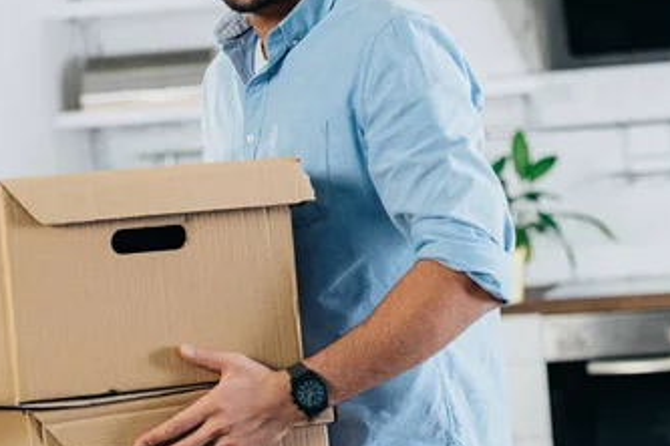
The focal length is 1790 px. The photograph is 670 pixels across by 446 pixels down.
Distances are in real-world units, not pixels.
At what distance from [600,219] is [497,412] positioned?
136 inches

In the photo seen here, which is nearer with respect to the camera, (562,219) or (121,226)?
(121,226)

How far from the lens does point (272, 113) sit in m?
1.73

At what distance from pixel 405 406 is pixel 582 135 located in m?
3.56

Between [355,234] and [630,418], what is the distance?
2990 millimetres

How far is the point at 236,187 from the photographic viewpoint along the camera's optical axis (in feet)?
4.97

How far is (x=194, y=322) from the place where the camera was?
1.52 meters

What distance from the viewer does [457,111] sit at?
163 centimetres

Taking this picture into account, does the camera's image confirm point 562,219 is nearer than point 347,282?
No

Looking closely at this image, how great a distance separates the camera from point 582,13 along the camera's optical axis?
4912 mm

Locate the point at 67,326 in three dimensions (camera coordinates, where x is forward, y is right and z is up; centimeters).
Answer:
(147, -22, -8)

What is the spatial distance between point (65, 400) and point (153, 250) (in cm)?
18

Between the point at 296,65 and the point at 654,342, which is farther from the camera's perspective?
the point at 654,342

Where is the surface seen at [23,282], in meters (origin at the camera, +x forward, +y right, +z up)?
(1.45, -0.25, -0.05)

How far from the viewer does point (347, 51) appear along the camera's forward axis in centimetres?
167

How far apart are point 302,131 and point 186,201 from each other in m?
0.22

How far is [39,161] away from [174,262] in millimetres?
3599

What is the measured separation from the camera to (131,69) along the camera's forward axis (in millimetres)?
5214

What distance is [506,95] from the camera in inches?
202

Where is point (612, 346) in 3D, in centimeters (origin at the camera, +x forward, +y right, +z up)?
(451, 70, -31)

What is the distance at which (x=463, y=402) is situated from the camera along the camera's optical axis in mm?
1717
